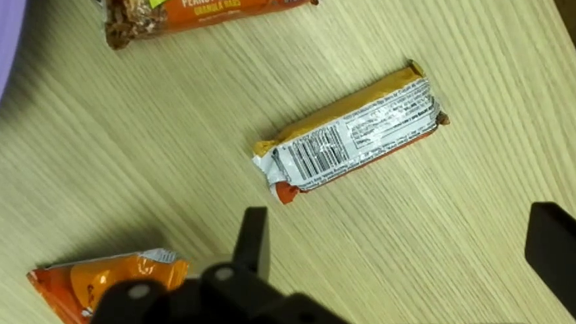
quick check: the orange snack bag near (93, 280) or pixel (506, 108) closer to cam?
the orange snack bag near (93, 280)
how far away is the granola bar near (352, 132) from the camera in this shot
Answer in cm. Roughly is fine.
29 cm
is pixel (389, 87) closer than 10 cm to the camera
no
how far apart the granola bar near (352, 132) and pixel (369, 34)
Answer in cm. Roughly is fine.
6 cm
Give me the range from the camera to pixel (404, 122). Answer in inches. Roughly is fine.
12 in
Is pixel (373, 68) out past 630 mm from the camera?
no
